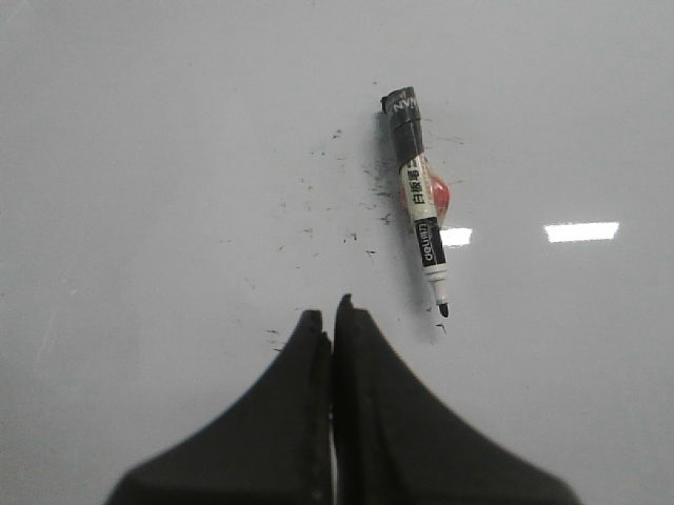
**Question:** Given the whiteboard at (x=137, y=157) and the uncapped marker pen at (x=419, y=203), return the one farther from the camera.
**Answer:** the whiteboard

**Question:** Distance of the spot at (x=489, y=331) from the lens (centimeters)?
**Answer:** around 31.4 cm

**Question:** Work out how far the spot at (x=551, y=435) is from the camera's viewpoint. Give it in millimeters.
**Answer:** around 306 mm

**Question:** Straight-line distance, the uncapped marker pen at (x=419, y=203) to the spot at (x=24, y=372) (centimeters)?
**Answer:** around 28.2 cm

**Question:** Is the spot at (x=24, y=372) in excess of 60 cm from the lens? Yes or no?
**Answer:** no

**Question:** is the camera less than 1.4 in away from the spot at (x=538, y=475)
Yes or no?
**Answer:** no

